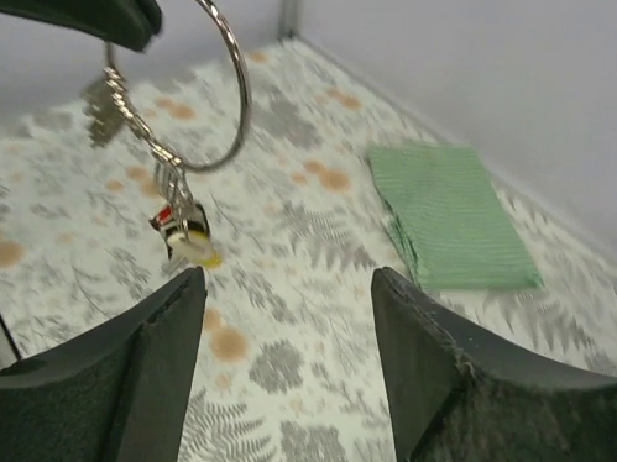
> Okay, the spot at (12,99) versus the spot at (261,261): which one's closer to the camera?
spot at (261,261)
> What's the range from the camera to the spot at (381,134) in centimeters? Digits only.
83.6
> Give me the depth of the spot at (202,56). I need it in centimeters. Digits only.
94.3
